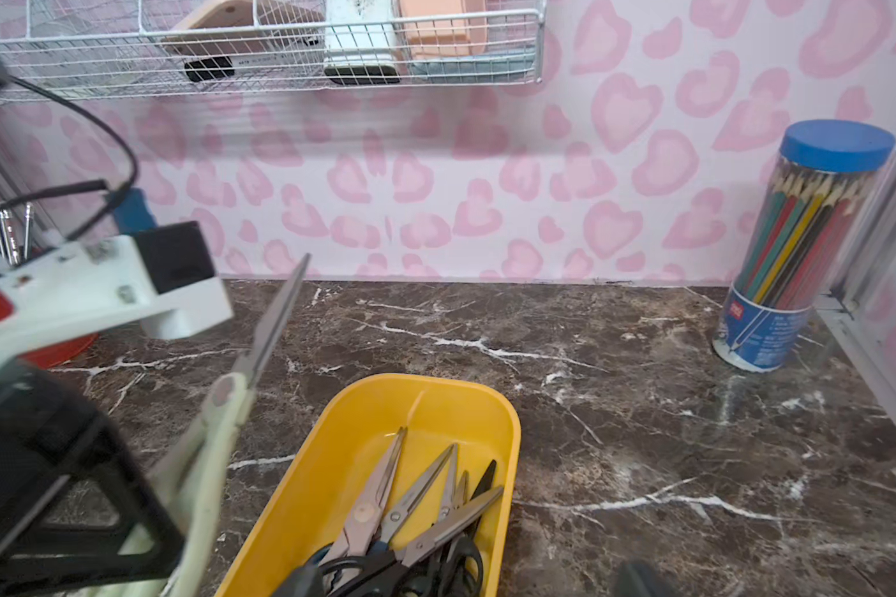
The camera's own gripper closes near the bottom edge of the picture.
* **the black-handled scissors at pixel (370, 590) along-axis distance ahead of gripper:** 11.8 centimeters.
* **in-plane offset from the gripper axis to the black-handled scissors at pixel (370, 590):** 6.0 centimeters left and 16.7 centimeters down.
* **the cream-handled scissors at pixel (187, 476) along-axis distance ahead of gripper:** 9.6 centimeters.
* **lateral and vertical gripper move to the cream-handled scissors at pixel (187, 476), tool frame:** 13.5 centimeters left and 5.8 centimeters down.
